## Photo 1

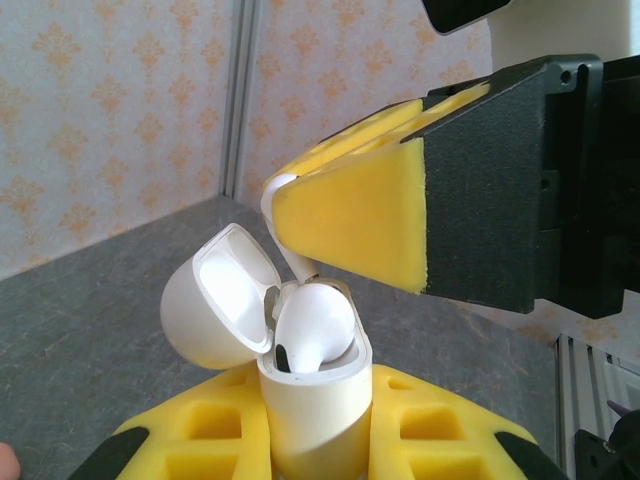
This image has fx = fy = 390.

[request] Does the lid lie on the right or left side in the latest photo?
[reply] left
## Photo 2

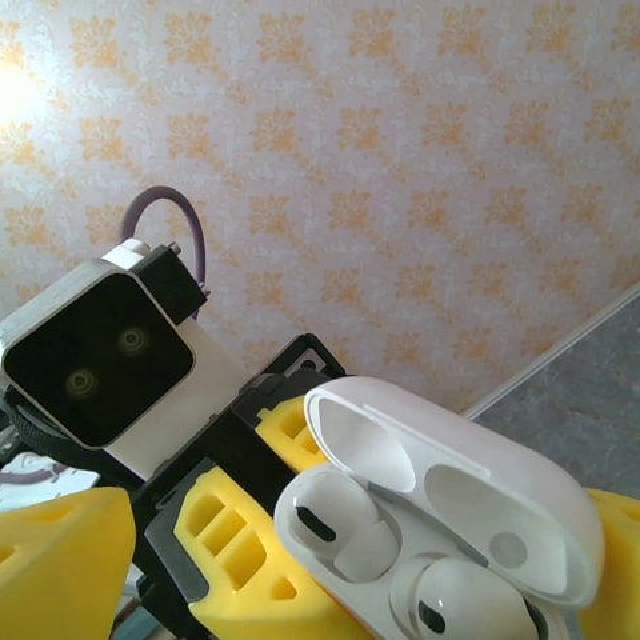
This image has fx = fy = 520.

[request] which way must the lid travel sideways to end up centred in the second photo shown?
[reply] left
